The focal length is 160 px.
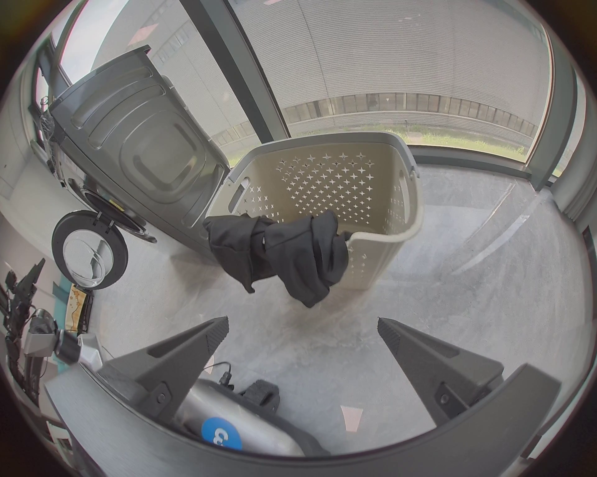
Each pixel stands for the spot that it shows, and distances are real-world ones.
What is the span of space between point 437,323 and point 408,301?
0.11 metres

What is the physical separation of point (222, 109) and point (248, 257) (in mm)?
825

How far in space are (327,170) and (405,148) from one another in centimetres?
20.2

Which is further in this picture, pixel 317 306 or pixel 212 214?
pixel 317 306

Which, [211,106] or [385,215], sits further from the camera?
[211,106]

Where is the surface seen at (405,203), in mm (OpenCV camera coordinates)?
(179, -58, 237)

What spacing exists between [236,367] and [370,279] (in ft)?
1.77

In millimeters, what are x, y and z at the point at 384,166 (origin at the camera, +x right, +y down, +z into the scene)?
(189, -159, 315)

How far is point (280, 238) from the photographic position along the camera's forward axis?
0.23 m

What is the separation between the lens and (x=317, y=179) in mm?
434

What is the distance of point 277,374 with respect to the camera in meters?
0.42

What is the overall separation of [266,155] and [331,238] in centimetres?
31.2

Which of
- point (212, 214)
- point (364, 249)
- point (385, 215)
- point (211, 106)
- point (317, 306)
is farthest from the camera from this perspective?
point (211, 106)

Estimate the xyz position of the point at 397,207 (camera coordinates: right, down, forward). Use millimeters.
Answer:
(201, -62, 295)

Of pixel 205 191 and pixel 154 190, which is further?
pixel 205 191

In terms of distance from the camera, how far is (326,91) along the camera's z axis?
515mm

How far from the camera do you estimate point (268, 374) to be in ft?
1.38

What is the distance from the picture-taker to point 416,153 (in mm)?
599

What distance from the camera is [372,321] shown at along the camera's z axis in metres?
0.42

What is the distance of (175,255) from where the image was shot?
77.0cm

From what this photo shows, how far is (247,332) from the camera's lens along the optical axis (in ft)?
1.68

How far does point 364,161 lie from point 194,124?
1.936 feet

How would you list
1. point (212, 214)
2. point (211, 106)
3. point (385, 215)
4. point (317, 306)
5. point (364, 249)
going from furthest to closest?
point (211, 106) > point (317, 306) > point (385, 215) > point (212, 214) > point (364, 249)
